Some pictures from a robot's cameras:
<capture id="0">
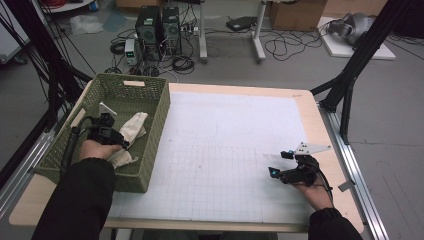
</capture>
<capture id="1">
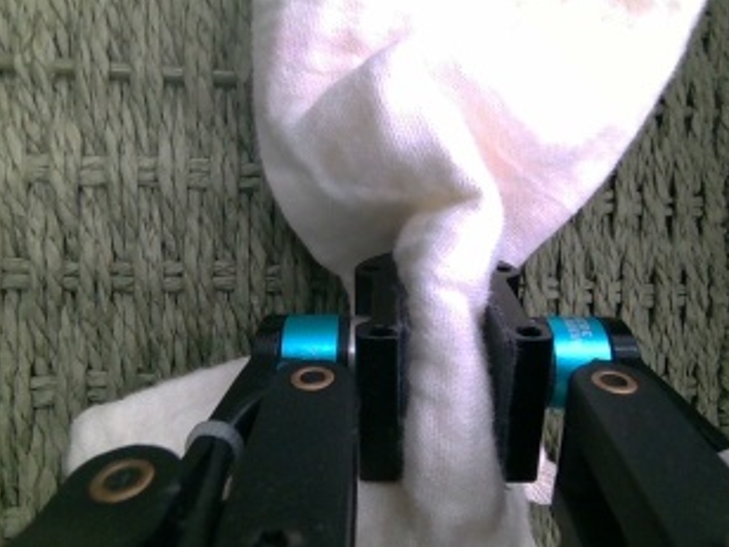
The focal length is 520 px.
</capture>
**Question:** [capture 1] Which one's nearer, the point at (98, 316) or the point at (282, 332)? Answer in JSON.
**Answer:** {"estimate": "point at (282, 332)"}

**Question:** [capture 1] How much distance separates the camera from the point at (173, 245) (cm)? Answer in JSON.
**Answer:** {"estimate_cm": 11.6}

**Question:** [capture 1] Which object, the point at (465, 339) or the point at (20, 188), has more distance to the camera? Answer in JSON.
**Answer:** {"estimate": "point at (20, 188)"}

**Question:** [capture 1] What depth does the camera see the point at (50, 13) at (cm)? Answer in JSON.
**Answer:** {"estimate_cm": 10.8}

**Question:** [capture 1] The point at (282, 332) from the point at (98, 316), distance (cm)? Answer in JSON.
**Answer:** {"estimate_cm": 5.3}

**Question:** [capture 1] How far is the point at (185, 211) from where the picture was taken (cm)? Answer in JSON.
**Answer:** {"estimate_cm": 11.5}

